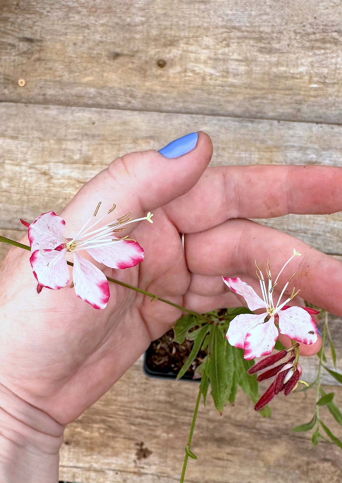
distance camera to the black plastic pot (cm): 42.7
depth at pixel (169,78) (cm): 43.7
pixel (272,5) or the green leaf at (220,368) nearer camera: green leaf at (220,368)
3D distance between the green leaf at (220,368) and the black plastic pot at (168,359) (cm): 7.9
